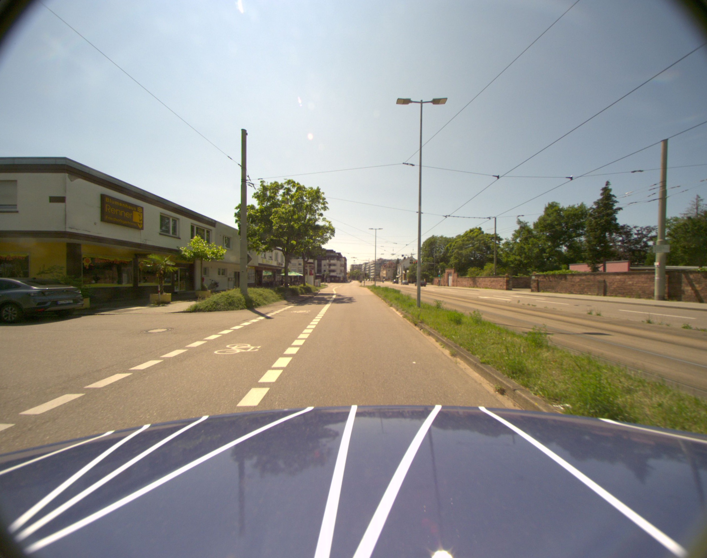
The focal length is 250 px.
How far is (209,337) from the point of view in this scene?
7.30 m

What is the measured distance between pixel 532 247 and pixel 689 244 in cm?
1990

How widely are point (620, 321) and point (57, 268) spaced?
2713cm

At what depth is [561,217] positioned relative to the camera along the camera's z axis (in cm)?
4725

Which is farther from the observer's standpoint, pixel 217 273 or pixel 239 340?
pixel 217 273

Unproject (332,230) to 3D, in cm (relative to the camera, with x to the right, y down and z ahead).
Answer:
(-199, -452, 2211)

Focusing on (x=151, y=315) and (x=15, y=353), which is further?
(x=151, y=315)

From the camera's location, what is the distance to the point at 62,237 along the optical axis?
37.4 ft

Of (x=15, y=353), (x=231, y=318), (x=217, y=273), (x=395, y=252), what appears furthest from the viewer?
(x=395, y=252)

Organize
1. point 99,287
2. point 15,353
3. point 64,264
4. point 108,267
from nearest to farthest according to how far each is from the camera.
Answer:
point 15,353, point 64,264, point 99,287, point 108,267

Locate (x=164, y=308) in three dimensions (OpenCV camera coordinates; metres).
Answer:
(-10.01, 1.38, 13.06)

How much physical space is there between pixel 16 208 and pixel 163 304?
713 cm

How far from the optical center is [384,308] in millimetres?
13359

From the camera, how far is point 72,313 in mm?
10196

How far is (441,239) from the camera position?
2643 inches

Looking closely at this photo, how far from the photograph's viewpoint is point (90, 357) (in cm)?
543

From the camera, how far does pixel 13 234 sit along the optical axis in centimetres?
1143

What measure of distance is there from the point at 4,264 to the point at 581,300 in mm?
37557

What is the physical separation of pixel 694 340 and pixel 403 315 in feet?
27.0

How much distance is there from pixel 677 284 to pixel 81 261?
35680 mm

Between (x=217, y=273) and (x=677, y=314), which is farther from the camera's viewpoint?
(x=217, y=273)

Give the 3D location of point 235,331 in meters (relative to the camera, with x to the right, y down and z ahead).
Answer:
(-3.92, 1.62, 8.15)

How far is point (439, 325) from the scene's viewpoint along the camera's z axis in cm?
767
